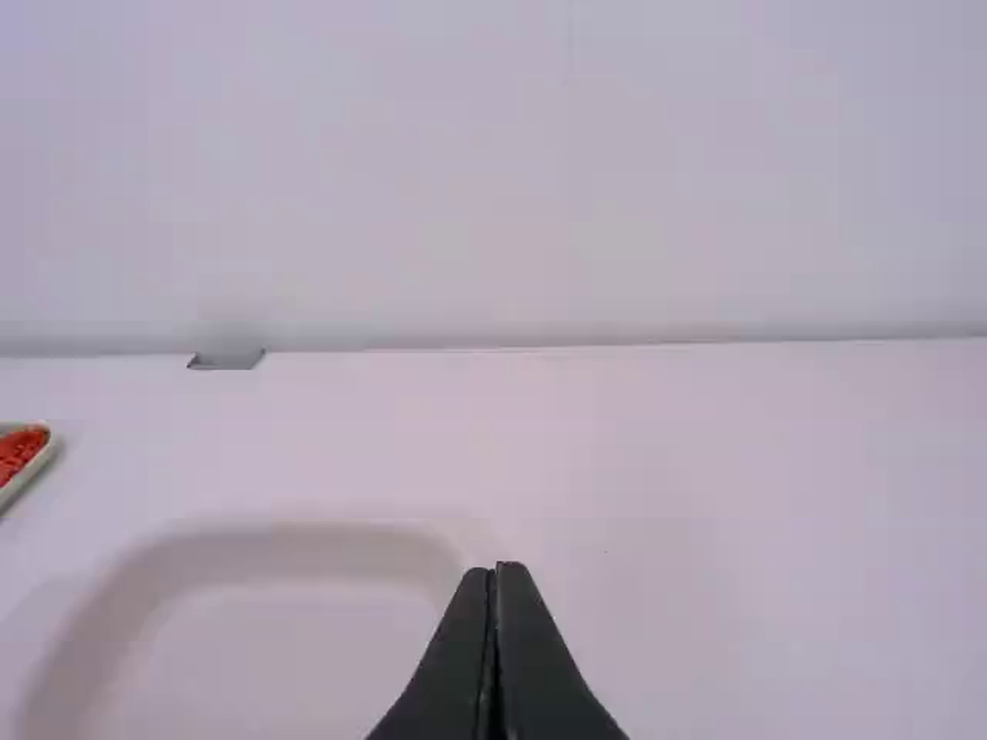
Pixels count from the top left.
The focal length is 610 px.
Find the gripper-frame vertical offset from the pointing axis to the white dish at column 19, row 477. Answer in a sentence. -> The TCP, moving up or down in the tool frame to center on the white dish at column 19, row 477, needs to go 7 in down.
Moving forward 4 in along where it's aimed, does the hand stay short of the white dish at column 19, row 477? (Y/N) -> Y
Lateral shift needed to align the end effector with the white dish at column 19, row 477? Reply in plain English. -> 13 in left to line up with the white dish at column 19, row 477.
